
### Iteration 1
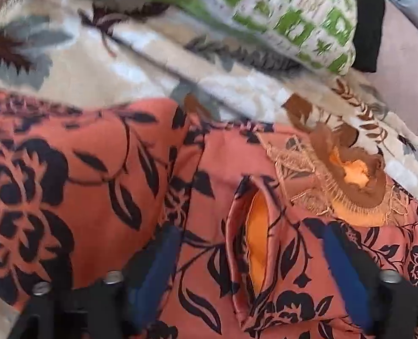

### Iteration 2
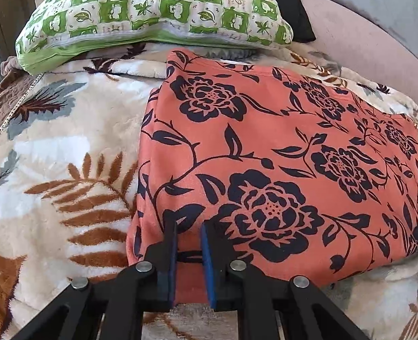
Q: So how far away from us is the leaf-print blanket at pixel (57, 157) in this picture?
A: approximately 7 inches
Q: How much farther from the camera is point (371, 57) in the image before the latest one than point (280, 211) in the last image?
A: 9 inches
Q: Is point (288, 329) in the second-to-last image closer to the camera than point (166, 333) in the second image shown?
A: no
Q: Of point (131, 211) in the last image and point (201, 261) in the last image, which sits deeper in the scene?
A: point (131, 211) in the last image
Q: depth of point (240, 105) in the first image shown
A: approximately 10 inches
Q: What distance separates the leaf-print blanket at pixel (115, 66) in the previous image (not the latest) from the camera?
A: approximately 9 inches
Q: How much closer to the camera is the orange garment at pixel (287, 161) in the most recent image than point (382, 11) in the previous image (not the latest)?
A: 7 inches
